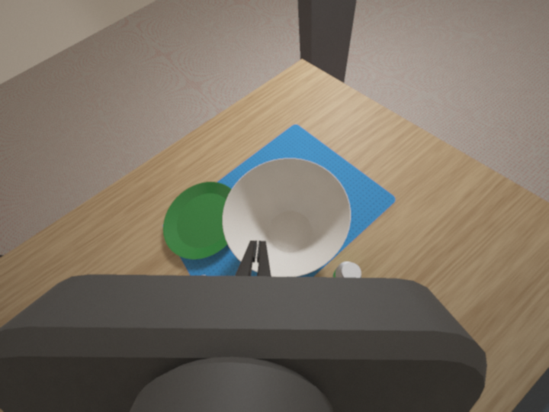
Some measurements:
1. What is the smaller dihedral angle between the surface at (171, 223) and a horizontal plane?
about 25 deg
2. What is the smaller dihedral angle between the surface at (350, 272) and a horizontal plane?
about 0 deg
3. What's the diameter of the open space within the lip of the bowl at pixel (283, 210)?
about 231 mm
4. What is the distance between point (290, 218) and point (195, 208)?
about 259 mm
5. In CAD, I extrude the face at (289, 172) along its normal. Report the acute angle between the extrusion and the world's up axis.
about 63 deg
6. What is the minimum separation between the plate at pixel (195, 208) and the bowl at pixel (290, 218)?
about 53 mm
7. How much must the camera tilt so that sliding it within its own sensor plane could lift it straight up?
about 64 deg
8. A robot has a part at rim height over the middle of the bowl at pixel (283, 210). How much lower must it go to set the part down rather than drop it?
about 122 mm
